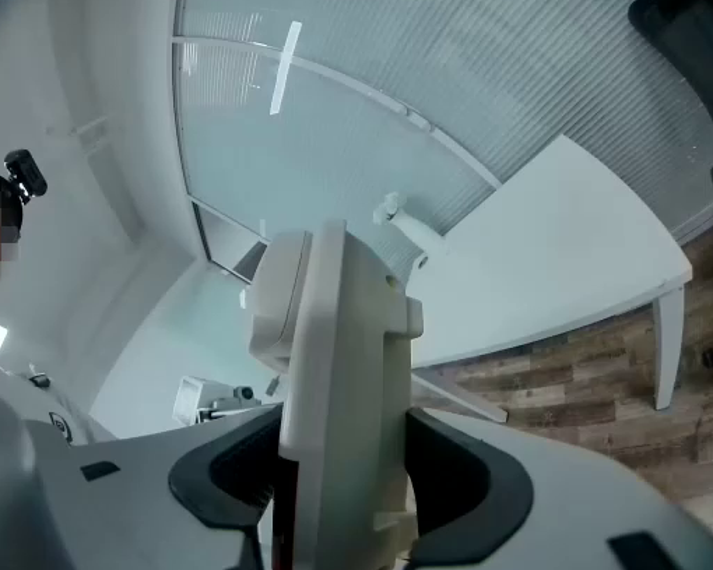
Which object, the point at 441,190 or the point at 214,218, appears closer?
the point at 441,190

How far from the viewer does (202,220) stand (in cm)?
153.2

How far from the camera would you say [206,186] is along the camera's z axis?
45.42 inches

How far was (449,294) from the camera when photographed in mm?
618

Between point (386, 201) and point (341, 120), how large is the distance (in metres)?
0.36

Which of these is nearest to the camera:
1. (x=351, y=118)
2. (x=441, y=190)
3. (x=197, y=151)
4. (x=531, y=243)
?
(x=531, y=243)

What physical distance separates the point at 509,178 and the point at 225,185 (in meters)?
1.44

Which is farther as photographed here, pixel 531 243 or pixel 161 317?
pixel 161 317

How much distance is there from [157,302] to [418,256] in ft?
7.35

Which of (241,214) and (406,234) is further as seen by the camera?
(241,214)

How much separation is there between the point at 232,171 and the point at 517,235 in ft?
4.38

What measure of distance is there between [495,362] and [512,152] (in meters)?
1.04

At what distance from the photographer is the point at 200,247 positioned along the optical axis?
1763mm

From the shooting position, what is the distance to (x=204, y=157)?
98.2 cm

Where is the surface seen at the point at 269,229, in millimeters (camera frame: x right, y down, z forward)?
(-561, -364, 1289)

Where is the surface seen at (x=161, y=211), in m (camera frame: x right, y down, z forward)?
(-1.810, -0.728, 1.495)

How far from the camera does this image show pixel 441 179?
76.0 centimetres

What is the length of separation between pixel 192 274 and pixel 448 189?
2267 millimetres

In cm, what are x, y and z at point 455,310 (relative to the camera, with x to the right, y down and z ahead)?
(27.0, 6.8, 54.8)

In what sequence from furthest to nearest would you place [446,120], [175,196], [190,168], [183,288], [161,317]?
1. [183,288]
2. [161,317]
3. [175,196]
4. [190,168]
5. [446,120]

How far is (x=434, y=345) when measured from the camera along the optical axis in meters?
0.54

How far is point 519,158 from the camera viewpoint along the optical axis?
0.58 metres

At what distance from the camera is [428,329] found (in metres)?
0.62
